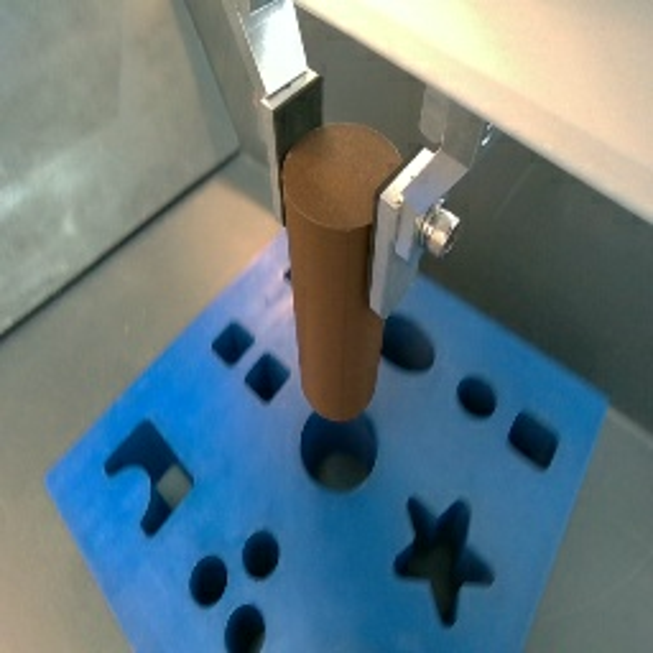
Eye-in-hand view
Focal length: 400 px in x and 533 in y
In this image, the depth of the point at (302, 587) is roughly 18.5 cm.
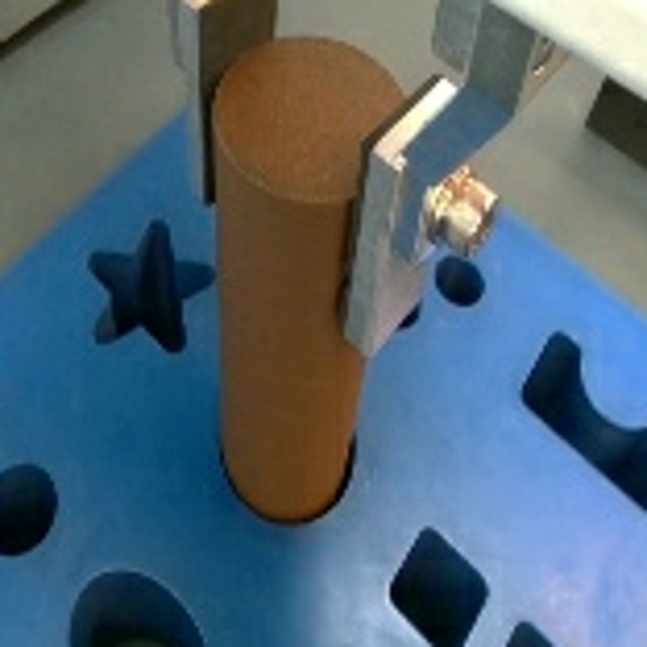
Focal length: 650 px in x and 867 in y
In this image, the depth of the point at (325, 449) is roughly 18.1 cm.
